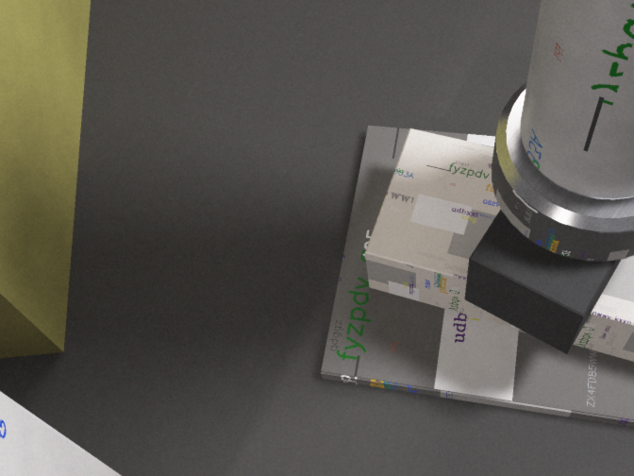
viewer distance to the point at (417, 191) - 45.4 cm
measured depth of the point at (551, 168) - 34.3 cm
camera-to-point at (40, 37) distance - 50.8 cm
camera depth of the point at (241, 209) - 52.4 cm
